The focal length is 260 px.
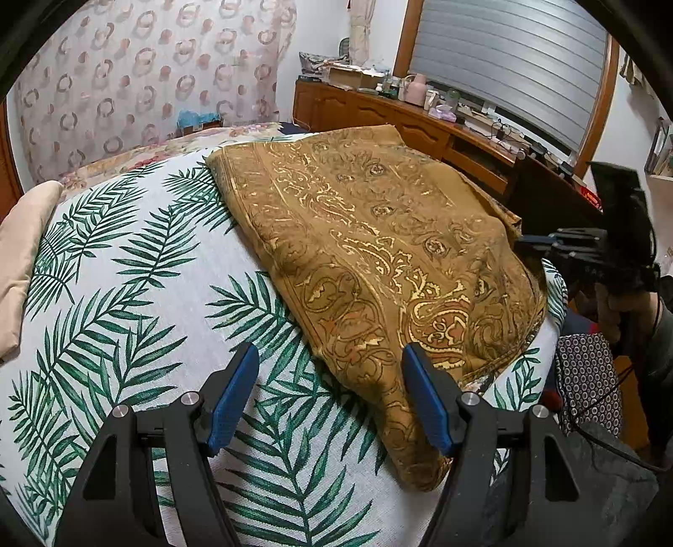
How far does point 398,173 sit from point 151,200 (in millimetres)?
277

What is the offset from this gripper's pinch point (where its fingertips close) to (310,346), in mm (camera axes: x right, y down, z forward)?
(-11, 1, 17)

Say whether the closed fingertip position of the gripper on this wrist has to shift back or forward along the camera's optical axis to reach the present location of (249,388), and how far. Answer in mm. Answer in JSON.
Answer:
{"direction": "back", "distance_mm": 32}

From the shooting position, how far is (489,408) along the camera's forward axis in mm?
66

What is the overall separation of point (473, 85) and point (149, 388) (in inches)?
78.24

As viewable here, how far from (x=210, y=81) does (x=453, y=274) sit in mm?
2120

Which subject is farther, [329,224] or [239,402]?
[329,224]

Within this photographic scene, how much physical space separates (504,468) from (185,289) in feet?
0.777

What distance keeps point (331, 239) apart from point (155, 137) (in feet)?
6.712

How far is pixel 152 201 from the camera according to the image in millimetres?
215

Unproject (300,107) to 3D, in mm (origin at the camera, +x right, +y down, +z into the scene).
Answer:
(-256, -1525, 1877)

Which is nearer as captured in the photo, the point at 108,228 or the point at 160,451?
the point at 160,451

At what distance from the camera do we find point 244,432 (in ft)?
0.355

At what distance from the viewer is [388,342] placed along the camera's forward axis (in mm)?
116

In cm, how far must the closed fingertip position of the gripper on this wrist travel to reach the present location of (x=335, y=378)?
1.9

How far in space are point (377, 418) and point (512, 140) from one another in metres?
1.660

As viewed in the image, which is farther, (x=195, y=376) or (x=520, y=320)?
(x=520, y=320)

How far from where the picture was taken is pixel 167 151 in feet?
3.028

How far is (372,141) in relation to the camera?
33.7cm

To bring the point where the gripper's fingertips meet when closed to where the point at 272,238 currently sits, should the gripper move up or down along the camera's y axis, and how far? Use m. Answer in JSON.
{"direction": "up", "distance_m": 0.065}

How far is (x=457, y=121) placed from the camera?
49.21 inches

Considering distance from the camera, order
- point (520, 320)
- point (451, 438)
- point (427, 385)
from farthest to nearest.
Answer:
1. point (520, 320)
2. point (427, 385)
3. point (451, 438)

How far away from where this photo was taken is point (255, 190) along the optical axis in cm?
20.7

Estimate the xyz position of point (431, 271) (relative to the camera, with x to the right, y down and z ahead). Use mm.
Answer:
(66, -8, 160)

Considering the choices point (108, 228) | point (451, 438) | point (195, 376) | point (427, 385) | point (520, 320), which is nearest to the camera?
point (451, 438)

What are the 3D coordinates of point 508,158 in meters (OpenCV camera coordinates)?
(0.870, -0.609, 0.938)

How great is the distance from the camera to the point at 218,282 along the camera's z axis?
0.165 metres
